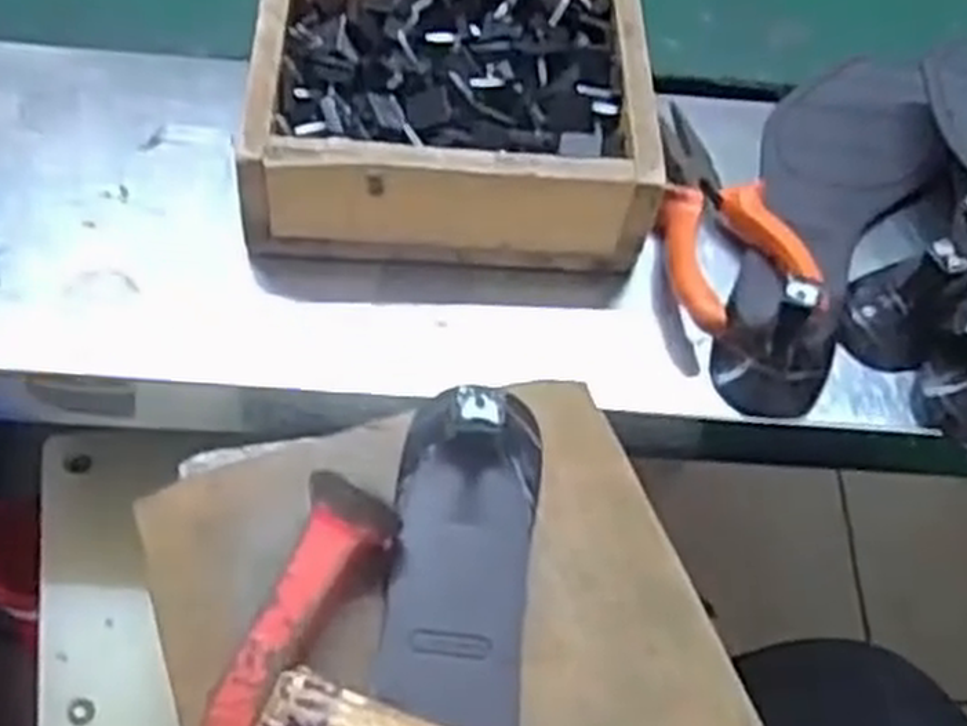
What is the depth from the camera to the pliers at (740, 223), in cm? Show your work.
Opposite edges: (670, 101), (822, 308)
Real size across the view ≈ 12.3 cm
Size in the image = √((822 - 670)² + (308 - 101)²) = 257 px
Focal length ≈ 1100 px
Depth = focal length × real size / size in the image = 1100 × 12.3 / 257 = 52.6 cm
